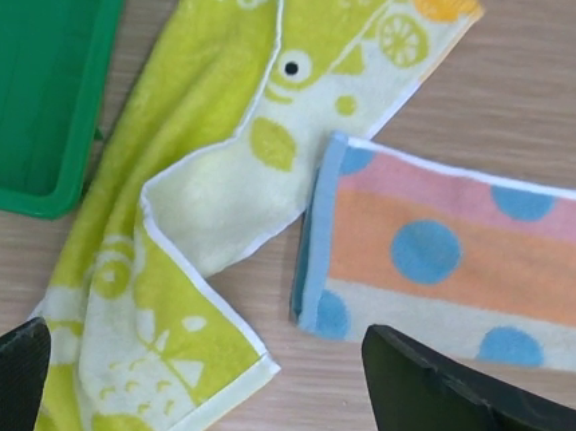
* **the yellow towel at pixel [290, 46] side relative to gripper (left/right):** Right
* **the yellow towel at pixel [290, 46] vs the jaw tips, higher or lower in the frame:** Higher
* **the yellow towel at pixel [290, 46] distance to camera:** 0.36 meters
